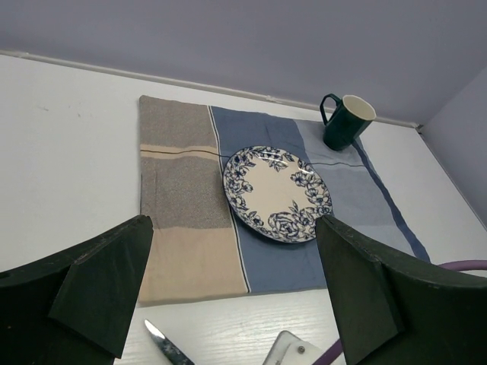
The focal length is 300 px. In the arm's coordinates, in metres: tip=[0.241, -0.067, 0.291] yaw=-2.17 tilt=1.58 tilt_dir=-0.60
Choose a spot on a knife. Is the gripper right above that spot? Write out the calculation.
Knife: pixel (163, 345)
Where the gripper would land: (167, 343)
Error right in the picture ≈ -0.005 m
Error up in the picture ≈ -0.002 m
Picture right, in the arm's axes = (cos(yaw), sin(yaw)) = (cos(-2.17), sin(-2.17)) = (-0.564, -0.826)
Picture up, in the arm's axes = (-sin(yaw), cos(yaw)) = (0.826, -0.564)
Move = error right × picture right + error up × picture up = -0.005 × (-0.564, -0.826) + (-0.002) × (0.826, -0.564) = (0.001, 0.005) m
Goal = tip + move = (0.241, -0.067) + (0.001, 0.005) = (0.242, -0.062) m
Distance to move = √(0.001² + 0.005²) = 0.005 m
Lined up (within 0.02 m)? 0.005 < 0.02, so yes
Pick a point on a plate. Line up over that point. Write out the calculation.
Plate: pixel (276, 193)
Where the gripper would land: (167, 343)
Error right in the picture ≈ 0.159 m
Error up in the picture ≈ 0.262 m
Picture right, in the arm's axes = (cos(yaw), sin(yaw)) = (cos(-2.17), sin(-2.17)) = (-0.564, -0.826)
Picture up, in the arm's axes = (-sin(yaw), cos(yaw)) = (0.826, -0.564)
Move = error right × picture right + error up × picture up = 0.159 × (-0.564, -0.826) + 0.262 × (0.826, -0.564) = (0.127, -0.279) m
Goal = tip + move = (0.241, -0.067) + (0.127, -0.279) = (0.368, -0.346) m
Distance to move = √(0.127² + (-0.279)²) = 0.307 m
Lined up before moving (within 0.02 m)? 0.307 ≥ 0.02, so no
